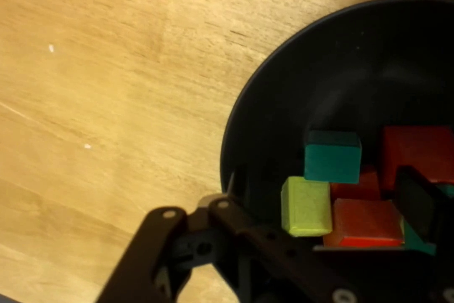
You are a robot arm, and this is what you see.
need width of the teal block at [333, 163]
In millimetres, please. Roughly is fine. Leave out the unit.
34
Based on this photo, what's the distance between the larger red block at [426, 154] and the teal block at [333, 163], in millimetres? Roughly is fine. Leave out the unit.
53
